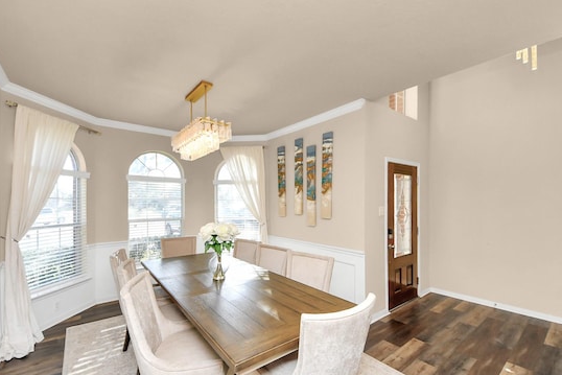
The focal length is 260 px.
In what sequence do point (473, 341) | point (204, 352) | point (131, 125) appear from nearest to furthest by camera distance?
1. point (204, 352)
2. point (473, 341)
3. point (131, 125)

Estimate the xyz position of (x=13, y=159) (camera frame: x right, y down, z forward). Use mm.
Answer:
(-2839, -295, 2715)

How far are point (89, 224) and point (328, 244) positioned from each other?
133 inches

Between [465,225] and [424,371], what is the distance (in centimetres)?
246

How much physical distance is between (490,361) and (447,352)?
327 mm

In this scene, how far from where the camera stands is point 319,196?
372cm

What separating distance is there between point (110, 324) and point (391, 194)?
12.8 ft

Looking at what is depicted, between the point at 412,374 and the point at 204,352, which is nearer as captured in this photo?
the point at 204,352

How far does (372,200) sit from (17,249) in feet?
13.0

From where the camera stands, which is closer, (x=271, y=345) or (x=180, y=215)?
(x=271, y=345)

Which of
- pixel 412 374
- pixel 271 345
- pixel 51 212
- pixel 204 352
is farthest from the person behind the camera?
pixel 51 212

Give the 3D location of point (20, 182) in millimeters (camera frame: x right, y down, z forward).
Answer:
(-2757, -52, 2703)

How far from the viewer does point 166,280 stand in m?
2.32

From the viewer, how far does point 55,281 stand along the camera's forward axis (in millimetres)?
3146

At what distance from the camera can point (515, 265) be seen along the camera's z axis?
134 inches

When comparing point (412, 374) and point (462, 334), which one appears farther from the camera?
point (462, 334)

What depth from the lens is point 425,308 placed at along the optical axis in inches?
138

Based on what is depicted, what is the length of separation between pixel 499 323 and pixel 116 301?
510cm

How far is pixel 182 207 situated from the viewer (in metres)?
4.50

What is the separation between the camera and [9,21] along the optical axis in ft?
5.75

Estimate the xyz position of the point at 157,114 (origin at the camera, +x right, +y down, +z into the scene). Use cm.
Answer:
(-171, -100, 358)

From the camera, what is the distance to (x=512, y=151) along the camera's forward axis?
3.50 m

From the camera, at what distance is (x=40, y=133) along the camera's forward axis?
115 inches
